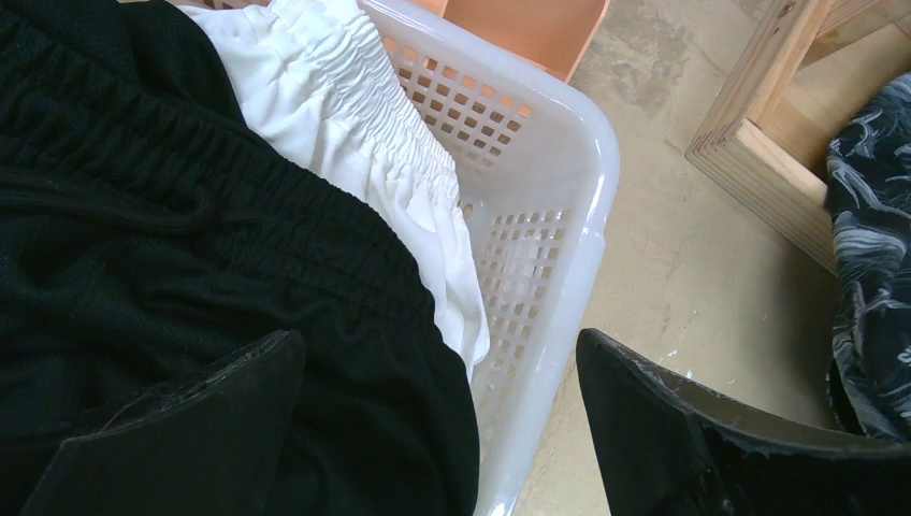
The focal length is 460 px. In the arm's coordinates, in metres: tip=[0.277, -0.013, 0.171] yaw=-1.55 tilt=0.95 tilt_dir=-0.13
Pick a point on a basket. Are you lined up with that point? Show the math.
Basket: pixel (523, 129)
Where the gripper would land if it went straight down: (424, 334)
Gap right in the picture ~ 0.056 m
Gap up in the picture ~ 0.104 m
Picture right, in the arm's axes = (cos(yaw), sin(yaw)) = (cos(-1.55), sin(-1.55)) = (0.021, -1.000)
Picture up, in the arm's axes = (-sin(yaw), cos(yaw)) = (1.000, 0.021)
Move = gap right * picture right + gap up * picture up = 0.056 * (0.021, -1.000) + 0.104 * (1.000, 0.021) = (0.105, -0.054) m
Target = tip + move = (0.277, -0.013) + (0.105, -0.054) = (0.382, -0.067) m
Distance to move = sqrt(0.105**2 + (-0.054)**2) = 0.118 m
Lined up (within 0.02 m)? 0.118 >= 0.02, so no
